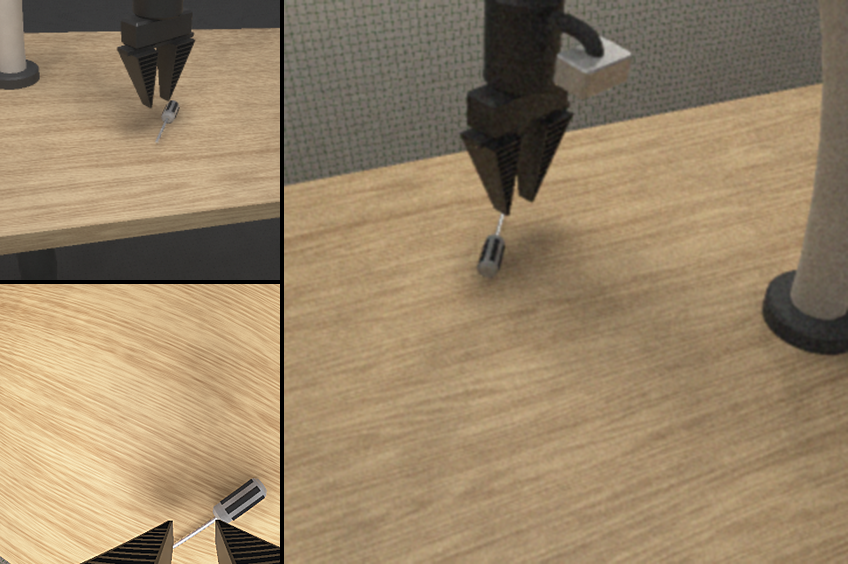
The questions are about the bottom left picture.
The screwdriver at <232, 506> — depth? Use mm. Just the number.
155
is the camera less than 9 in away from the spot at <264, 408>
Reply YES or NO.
YES
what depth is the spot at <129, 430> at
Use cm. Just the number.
18.8
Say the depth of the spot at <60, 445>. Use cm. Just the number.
20.0
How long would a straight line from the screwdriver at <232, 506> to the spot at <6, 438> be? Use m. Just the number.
0.223
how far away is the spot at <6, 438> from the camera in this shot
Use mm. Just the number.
212
